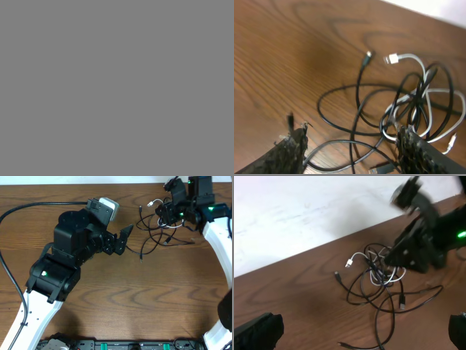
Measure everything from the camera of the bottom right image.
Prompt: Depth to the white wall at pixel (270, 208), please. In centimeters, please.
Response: 47.1 cm

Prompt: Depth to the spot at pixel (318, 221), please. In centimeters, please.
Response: 57.1 cm

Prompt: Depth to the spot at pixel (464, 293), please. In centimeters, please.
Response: 51.6 cm

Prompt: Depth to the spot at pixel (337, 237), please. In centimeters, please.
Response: 66.1 cm

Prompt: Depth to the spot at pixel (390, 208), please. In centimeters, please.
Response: 69.4 cm

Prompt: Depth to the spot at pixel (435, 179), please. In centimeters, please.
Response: 70.0 cm

